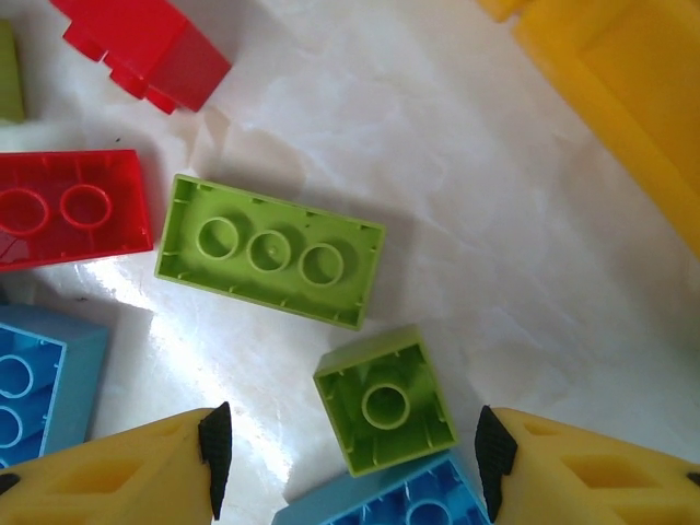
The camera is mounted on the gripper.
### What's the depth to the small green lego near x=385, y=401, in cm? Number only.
12.9

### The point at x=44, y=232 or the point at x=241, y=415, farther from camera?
point at x=241, y=415

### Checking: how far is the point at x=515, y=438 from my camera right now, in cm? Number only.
7.4

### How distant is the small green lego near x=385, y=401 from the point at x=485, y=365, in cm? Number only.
3.5

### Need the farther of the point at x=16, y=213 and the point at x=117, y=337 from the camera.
point at x=117, y=337

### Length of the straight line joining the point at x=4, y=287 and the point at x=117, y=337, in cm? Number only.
4.3

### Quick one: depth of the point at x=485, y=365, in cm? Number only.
13.8

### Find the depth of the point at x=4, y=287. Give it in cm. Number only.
14.6

